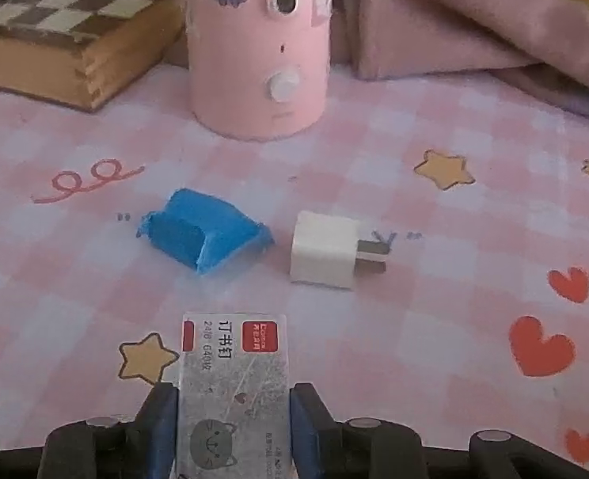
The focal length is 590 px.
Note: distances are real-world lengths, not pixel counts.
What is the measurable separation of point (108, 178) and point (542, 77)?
12.51 inches

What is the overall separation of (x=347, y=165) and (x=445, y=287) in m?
0.099

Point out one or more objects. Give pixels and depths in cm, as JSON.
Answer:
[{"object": "small staple box", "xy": [234, 410], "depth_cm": 13.8}, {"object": "wooden chess box", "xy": [75, 22], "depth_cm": 36.7}, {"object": "crumpled blue packet", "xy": [206, 237], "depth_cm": 26.8}, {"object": "white plug adapter", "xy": [328, 252], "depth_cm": 26.3}]

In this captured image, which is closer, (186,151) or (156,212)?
(156,212)

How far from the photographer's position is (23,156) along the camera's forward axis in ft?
1.120

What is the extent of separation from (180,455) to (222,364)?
1.04 inches

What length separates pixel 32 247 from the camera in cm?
28.9

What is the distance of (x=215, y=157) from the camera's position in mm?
344

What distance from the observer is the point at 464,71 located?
0.427 m

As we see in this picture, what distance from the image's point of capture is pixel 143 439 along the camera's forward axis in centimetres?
9.7

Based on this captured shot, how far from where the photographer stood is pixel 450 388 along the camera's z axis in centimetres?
24.3

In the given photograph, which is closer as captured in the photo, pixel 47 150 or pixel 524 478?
pixel 524 478

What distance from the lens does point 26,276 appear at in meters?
0.275

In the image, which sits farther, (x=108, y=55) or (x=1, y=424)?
(x=108, y=55)

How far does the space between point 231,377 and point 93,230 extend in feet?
0.599

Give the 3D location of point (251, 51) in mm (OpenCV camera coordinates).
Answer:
(-22, -102, 311)

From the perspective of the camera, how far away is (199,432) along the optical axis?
0.437ft

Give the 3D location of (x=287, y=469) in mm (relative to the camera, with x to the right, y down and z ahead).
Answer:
(-1, 53, 130)
